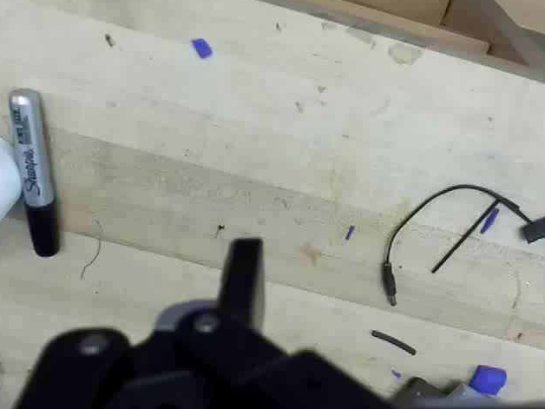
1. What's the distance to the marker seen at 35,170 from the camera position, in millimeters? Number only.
497
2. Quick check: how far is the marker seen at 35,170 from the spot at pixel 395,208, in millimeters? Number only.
279
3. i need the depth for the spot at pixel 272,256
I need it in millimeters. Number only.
539
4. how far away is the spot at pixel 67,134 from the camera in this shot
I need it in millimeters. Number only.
501
